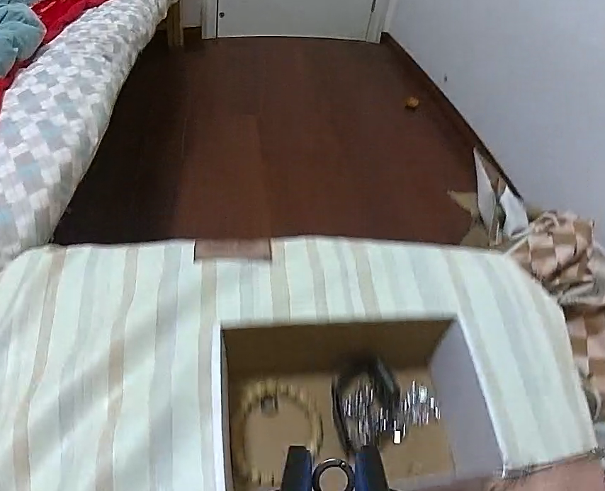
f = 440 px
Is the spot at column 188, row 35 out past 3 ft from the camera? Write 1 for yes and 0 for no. 1
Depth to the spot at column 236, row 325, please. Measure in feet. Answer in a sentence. The estimated depth of the spot at column 236, row 325 from the camera is 0.9 ft.
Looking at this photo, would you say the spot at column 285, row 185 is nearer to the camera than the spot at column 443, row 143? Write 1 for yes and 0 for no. 1
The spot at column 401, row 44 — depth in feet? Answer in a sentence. The spot at column 401, row 44 lies at roughly 6.8 ft from the camera.
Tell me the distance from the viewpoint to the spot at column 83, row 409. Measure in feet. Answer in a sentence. The distance from the camera to the spot at column 83, row 409 is 1.0 ft.
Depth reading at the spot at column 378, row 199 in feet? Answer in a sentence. From the viewpoint of this photo, the spot at column 378, row 199 is 4.2 ft away.
